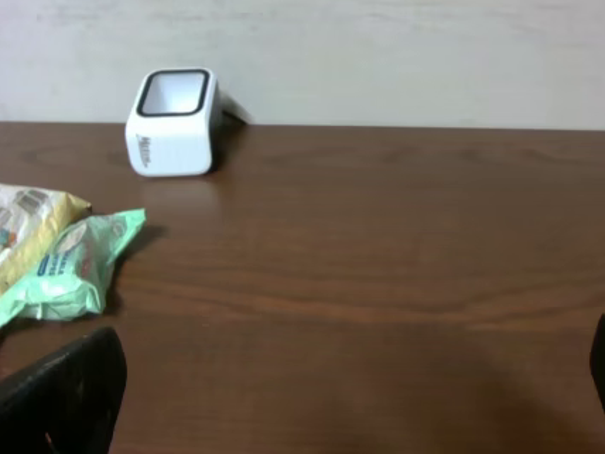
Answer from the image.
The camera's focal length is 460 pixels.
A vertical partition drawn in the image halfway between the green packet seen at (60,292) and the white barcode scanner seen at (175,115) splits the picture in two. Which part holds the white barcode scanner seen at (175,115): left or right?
right

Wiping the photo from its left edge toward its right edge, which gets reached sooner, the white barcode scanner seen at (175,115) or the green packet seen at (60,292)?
the green packet

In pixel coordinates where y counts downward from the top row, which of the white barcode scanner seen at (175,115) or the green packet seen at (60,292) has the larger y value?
the green packet

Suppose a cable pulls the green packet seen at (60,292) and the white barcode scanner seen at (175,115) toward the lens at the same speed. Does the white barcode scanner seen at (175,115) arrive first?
no

